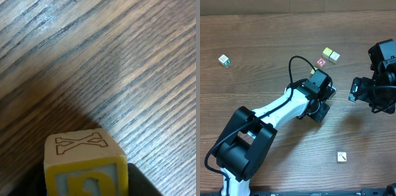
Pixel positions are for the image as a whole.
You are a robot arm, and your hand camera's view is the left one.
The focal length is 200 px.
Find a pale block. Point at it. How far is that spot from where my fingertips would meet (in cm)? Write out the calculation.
Where the fingertips would meet: at (80, 174), depth ≈ 9.5 cm
Pale block: at (84, 171), depth ≈ 7.0 cm
Forward = object depth - fingertip depth = 7.0 - 9.5 = -2.5 cm
Right of the fingertips ≈ 0.2 cm
Down from the fingertips ≈ -1.0 cm
Straight-line distance = sqrt(forward^2 + right^2 + down^2) = sqrt((-2.5)^2 + 0.2^2 + (-1.0)^2) = 2.7 cm
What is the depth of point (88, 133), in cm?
9.3
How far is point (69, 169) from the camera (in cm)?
6.9
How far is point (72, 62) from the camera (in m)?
0.091
